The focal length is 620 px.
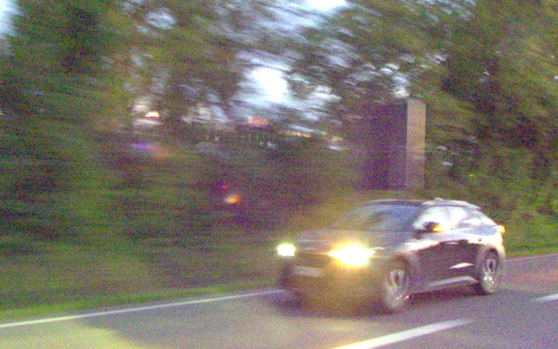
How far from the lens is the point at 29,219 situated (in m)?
12.0

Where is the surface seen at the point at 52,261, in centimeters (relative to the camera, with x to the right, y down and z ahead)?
(-435, 159, 1163)

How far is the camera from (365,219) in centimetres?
1138

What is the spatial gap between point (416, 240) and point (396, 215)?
1.75 meters

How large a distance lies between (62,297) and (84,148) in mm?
4138

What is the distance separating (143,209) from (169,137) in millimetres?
3540

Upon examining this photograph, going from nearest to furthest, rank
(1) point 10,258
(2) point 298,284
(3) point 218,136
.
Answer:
(2) point 298,284 → (1) point 10,258 → (3) point 218,136

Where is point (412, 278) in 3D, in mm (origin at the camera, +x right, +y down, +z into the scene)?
(1933, 1443, 9036)

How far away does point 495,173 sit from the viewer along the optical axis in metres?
27.2

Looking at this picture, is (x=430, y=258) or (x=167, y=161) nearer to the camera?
(x=430, y=258)

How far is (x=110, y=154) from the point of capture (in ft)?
50.0

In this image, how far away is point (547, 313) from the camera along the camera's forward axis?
28.9 ft

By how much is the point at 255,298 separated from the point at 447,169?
1717 cm

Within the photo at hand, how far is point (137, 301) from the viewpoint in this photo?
9.25m

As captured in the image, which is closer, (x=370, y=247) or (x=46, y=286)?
(x=370, y=247)

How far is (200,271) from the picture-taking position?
13027 mm

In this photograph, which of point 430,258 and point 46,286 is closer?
point 430,258

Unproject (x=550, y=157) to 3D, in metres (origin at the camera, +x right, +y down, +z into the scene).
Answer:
(13.25, -0.77, 31.07)

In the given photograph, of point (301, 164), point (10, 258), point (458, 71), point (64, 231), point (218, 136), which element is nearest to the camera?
point (10, 258)

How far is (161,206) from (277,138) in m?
7.39

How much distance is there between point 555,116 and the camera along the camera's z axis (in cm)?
2861

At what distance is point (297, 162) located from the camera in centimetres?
1979

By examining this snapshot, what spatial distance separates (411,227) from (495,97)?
67.4 ft
